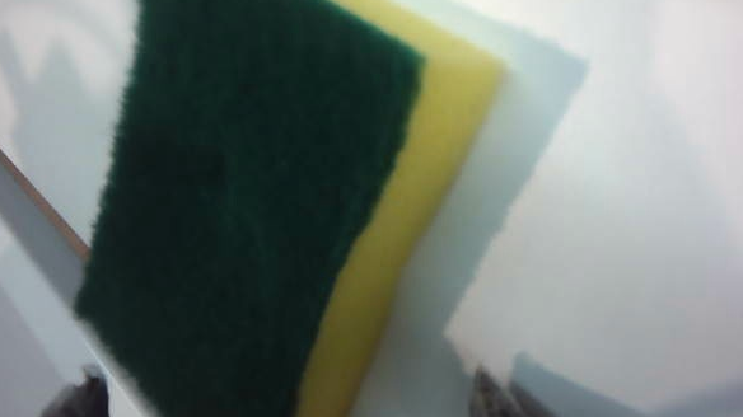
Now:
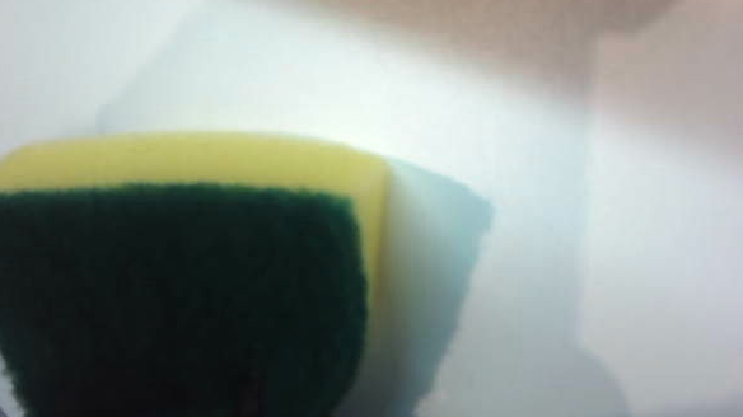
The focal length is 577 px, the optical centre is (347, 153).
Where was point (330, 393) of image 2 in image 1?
moved
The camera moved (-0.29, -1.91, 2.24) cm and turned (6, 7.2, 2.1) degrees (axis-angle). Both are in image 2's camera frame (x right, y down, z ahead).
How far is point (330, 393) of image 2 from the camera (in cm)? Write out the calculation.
Same point in image 1: it moved, so can't triangulate
Estimated depth ≈ 8.9 cm
